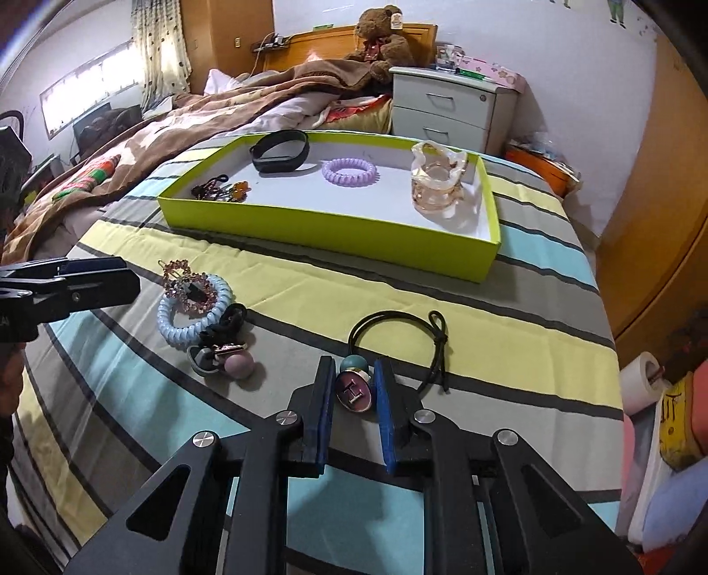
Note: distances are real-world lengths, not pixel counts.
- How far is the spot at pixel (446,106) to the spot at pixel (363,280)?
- ~908 mm
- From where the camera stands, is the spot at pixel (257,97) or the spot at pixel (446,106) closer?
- the spot at pixel (446,106)
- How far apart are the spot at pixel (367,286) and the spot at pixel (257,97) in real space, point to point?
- ~1192 mm
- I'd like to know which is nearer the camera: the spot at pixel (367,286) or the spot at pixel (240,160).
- the spot at pixel (367,286)
